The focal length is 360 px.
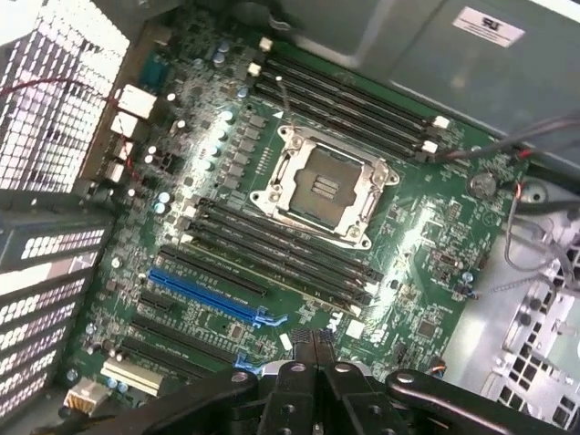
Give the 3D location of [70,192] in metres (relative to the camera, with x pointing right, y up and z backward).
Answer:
(-0.153, 0.017, -0.247)

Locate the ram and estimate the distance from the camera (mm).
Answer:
(273, 268), 285 mm

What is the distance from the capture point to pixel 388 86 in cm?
28.0

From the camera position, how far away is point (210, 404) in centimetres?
8.3

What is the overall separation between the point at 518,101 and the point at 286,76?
0.529ft

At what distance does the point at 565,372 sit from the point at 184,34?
1.138ft

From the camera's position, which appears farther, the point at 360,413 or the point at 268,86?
the point at 268,86

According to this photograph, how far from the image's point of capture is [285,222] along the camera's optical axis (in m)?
0.285

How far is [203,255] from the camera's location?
28.7cm

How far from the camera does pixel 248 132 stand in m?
0.277

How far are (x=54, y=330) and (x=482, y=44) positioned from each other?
334mm

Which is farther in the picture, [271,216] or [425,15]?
[271,216]

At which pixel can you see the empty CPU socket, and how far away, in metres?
(317, 185), 0.284 metres

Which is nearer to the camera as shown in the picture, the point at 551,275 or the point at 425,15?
the point at 425,15

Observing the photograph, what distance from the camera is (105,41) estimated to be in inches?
8.69

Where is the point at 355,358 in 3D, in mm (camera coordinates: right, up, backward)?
(53, -115, -290)

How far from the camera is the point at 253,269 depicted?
287mm

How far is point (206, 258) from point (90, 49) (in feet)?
0.528

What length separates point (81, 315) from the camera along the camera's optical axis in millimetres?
289
